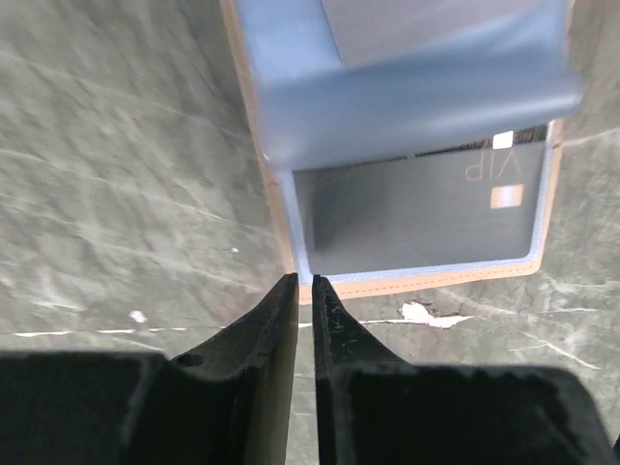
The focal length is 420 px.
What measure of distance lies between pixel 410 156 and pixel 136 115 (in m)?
0.10

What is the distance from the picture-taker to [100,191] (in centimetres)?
16.1

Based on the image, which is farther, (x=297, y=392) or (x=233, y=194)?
(x=233, y=194)

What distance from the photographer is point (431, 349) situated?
20.2 centimetres

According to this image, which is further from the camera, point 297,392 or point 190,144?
point 190,144

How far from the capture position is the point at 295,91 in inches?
5.18

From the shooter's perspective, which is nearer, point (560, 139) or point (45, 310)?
point (560, 139)

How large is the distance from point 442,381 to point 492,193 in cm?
12.8

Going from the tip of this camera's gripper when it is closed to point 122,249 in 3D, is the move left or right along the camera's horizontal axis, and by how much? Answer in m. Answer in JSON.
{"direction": "left", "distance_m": 0.076}

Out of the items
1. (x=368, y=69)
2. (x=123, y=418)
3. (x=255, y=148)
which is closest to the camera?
(x=123, y=418)

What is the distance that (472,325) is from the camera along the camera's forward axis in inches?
7.61

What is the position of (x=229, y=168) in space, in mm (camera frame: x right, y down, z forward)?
(-29, -24, 155)

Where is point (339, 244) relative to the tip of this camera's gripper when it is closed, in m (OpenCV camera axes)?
(0.013, -0.014, 0.010)

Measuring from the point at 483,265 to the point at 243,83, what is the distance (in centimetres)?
11.2

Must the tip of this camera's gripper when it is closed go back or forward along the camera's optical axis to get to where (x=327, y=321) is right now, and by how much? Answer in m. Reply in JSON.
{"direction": "back", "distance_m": 0.051}

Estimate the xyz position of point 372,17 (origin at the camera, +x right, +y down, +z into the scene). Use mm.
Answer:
(18, -62, 120)

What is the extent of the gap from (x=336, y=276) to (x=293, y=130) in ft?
0.21

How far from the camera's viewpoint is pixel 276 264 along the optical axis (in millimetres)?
177

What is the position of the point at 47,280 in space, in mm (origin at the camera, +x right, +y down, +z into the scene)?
(-114, 21, 184)

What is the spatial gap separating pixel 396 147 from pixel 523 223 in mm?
60

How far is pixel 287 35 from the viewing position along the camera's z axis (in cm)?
12.4

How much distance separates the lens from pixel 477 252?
15.9 centimetres

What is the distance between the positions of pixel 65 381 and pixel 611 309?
0.22m

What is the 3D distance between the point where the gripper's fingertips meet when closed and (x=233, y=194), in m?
0.04

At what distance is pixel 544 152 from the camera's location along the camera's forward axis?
0.14 m

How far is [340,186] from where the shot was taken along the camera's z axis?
146 millimetres

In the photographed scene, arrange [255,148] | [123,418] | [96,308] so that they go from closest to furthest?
[123,418] < [255,148] < [96,308]
